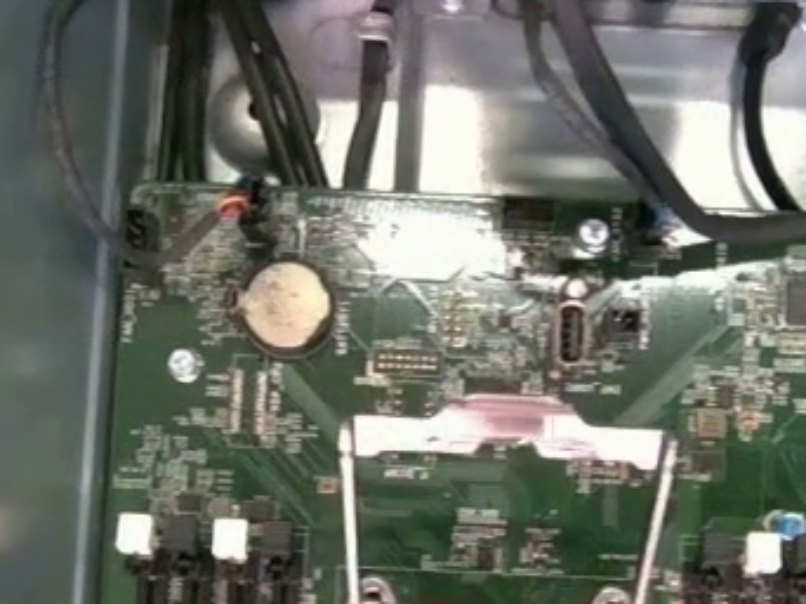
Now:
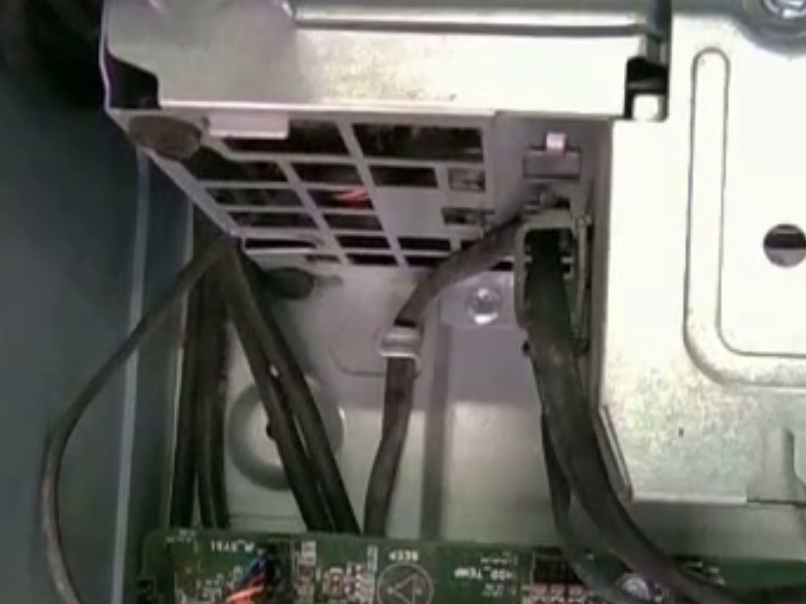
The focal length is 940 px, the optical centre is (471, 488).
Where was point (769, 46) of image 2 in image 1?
out of view
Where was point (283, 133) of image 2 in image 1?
out of view
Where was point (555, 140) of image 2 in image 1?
out of view
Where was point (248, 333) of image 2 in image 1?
[231, 7]
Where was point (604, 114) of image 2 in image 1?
out of view
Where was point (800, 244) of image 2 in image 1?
out of view
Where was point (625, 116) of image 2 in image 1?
out of view
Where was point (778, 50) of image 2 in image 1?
out of view
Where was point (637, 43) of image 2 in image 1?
out of view
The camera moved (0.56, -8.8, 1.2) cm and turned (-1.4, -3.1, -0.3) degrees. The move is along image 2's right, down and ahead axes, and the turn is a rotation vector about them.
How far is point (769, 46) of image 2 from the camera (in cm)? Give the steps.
Match in image 1: out of view, so can't triangulate
Estimated depth ≈ 12.8 cm
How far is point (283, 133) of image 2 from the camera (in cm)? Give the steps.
Match in image 1: out of view, so can't triangulate
Estimated depth ≈ 13.9 cm
